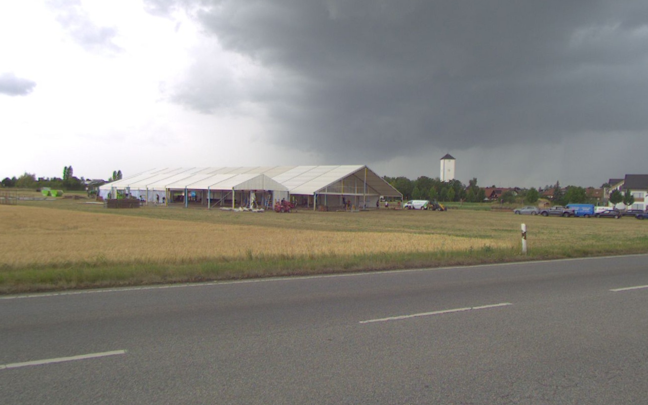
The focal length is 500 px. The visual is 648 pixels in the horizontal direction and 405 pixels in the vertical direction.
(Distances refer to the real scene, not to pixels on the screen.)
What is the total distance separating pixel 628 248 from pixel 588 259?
5315 mm

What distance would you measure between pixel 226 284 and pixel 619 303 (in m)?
6.32

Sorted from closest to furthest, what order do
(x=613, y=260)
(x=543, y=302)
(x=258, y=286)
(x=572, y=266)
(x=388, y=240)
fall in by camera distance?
1. (x=543, y=302)
2. (x=258, y=286)
3. (x=572, y=266)
4. (x=613, y=260)
5. (x=388, y=240)

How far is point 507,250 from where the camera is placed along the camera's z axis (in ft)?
50.0

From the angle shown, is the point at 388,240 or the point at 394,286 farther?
the point at 388,240

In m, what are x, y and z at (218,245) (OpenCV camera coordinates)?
(-3.26, 1.27, 15.21)

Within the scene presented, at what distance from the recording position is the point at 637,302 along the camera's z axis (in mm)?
8169

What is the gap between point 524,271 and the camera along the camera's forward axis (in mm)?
11583

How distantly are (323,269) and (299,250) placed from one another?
4.04 meters

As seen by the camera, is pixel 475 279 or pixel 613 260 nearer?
pixel 475 279

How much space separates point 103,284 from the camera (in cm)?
857

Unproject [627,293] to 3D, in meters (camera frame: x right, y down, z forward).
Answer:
(5.19, 1.50, 8.91)

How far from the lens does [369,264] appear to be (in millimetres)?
12075

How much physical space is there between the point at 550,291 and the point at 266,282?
4.98m

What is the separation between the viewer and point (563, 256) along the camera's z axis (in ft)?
49.8

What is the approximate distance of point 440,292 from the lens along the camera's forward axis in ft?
28.4

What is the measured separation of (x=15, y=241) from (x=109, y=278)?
23.4 feet

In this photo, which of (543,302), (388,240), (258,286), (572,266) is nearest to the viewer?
(543,302)

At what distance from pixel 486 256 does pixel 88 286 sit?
414 inches

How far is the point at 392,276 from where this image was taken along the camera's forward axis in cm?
1038

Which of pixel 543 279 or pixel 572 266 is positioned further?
pixel 572 266

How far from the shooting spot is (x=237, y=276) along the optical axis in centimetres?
975

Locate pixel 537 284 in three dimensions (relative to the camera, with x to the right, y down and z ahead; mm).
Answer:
(4031, 1496, 9740)
